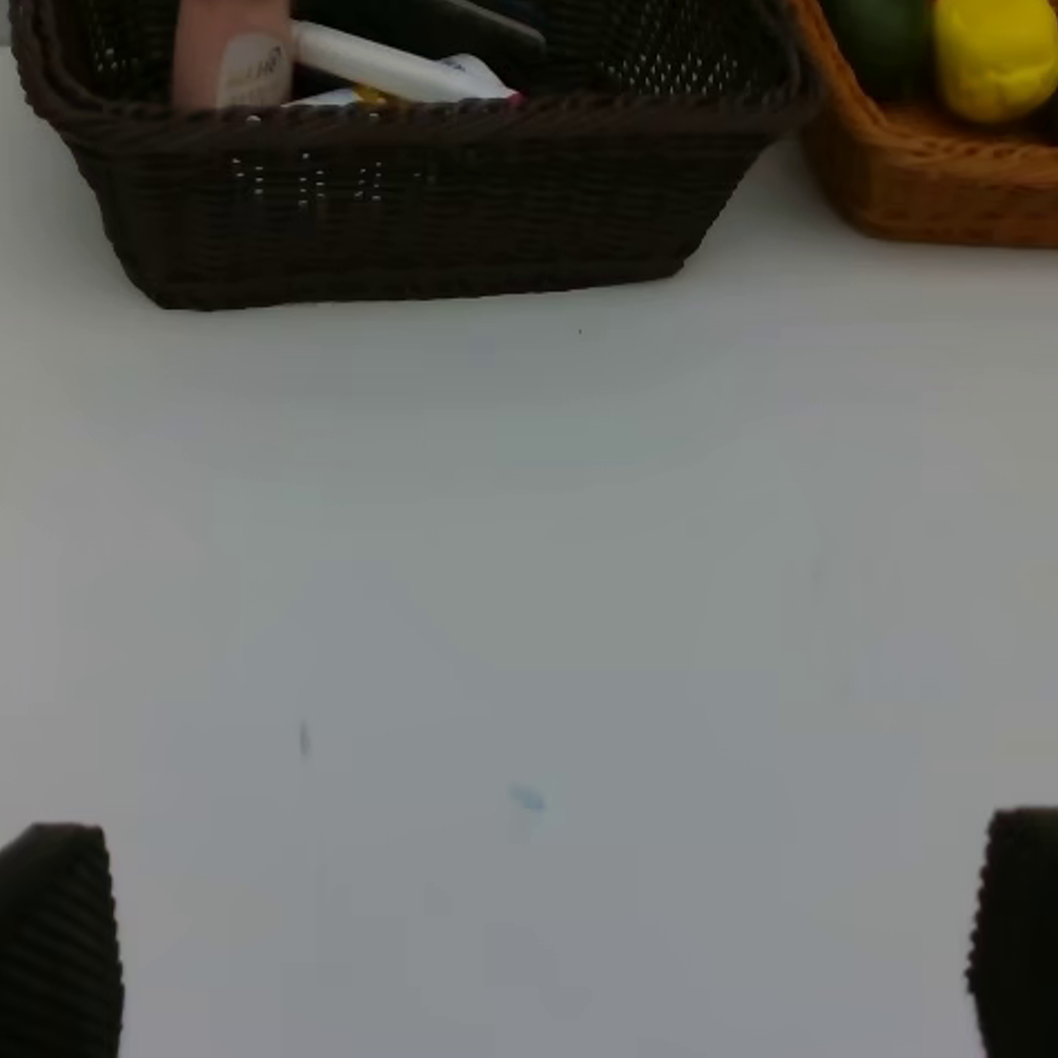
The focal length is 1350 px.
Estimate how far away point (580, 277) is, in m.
0.574
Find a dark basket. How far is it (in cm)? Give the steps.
Position in the image: (408, 201)
Endpoints: (70, 150), (762, 150)
Size in pixels = 762 − 70 = 692 px
True size ≈ 25.6 cm
Distance from the camera = focal length × true size / size in pixels = 1350 × 25.6 / 692 = 49.9 cm
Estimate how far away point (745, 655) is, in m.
0.475
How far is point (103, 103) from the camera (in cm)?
44.1
